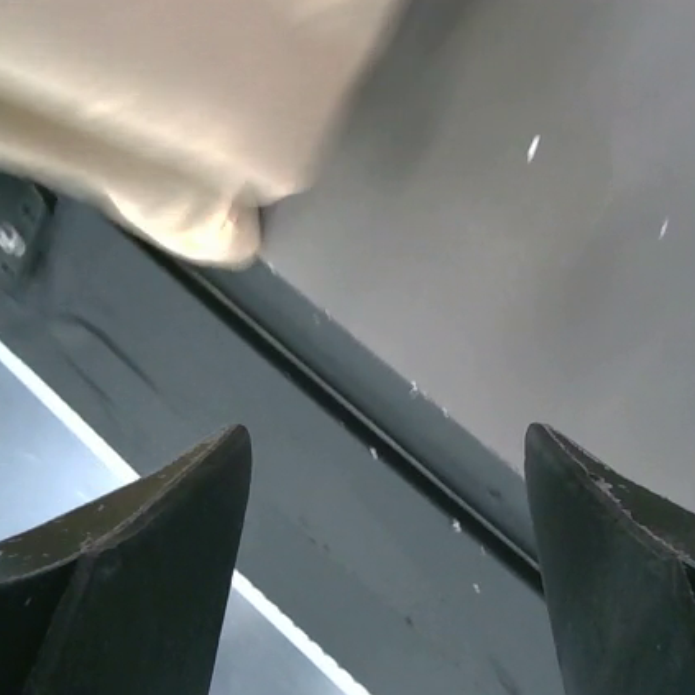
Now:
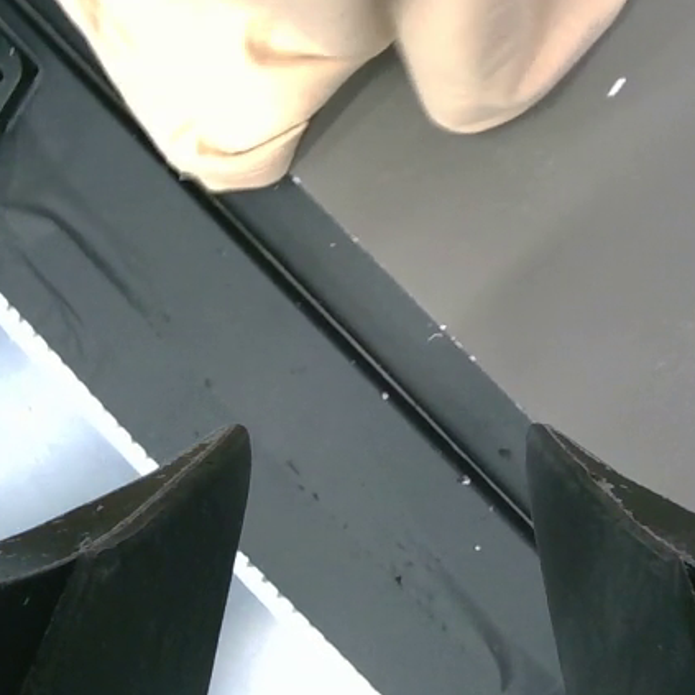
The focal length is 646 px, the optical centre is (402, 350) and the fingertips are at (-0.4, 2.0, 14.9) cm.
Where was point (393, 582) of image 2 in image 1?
[405, 623]
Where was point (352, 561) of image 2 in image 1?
[366, 605]
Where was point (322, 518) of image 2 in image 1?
[334, 567]
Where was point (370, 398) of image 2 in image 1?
[362, 455]
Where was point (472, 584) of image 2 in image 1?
[476, 621]
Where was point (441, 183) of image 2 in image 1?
[395, 252]
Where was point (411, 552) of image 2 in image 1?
[417, 595]
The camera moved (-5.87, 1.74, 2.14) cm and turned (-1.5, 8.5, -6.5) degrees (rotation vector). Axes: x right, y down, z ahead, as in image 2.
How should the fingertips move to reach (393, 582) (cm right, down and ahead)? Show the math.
In image 1: (405, 623)
Lens distortion: small
With the camera's turn undone = (405, 623) rotated by (1.5, -8.5, 6.5) degrees = (279, 600)
Parallax in x = 279 - 393 = -114 px
Pixels from centre = 279 - 402 = -123 px
Depth = (focal length × move right - pixels from centre × move ahead) / parallax = (646 × (-5.87) - (-123) × 2.14) / (-114) = (-3792.02 - (-263.22)) / (-114) = -3528.8 / (-114) = 31.0 cm
Right of the camera = (x - centre x) × depth / focal length = (393 - 402) × 31.0 / 646 = -0.4 cm
Down from the camera = (y - centre y) × depth / focal length = (582 - 350) × 31.0 / 646 = 11.1 cm
Offset = (right, down, depth) - fingertips = (-0.4, 11.1, 31.0) - (-0.4, 2.0, 14.9) = (0.0, 9.1, 16.1) cm
Between the fingers? no
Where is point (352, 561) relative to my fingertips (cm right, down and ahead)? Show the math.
In image 1: (366, 605)
Lens distortion: small
With the camera's turn undone = (366, 605) rotated by (1.5, -8.5, 6.5) degrees = (241, 580)
Parallax in x = 241 - 352 = -111 px
Pixels from centre = 241 - 402 = -161 px
Depth = (focal length × move right - pixels from centre × move ahead) / parallax = (646 × (-5.87) - (-161) × 2.14) / (-111) = (-3792.02 - (-344.54)) / (-111) = -3447.48 / (-111) = 31.1 cm
Right of the camera = (x - centre x) × depth / focal length = (352 - 402) × 31.1 / 646 = -2.4 cm
Down from the camera = (y - centre y) × depth / focal length = (561 - 350) × 31.1 / 646 = 10.2 cm
Offset = (right, down, depth) - fingertips = (-2.4, 10.2, 31.1) - (-0.4, 2.0, 14.9) = (-2.0, 8.2, 16.2) cm
Between the fingers? no
